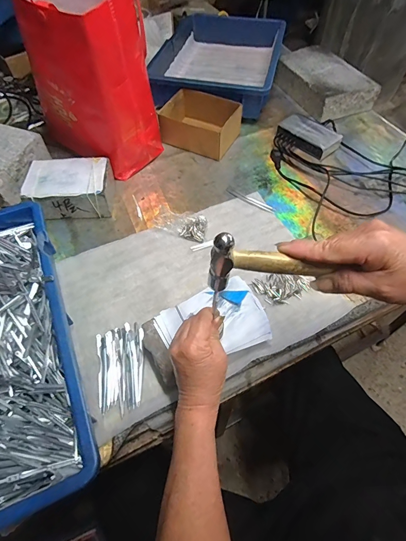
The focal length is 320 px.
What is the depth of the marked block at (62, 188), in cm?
61.6
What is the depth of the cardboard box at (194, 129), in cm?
71.5
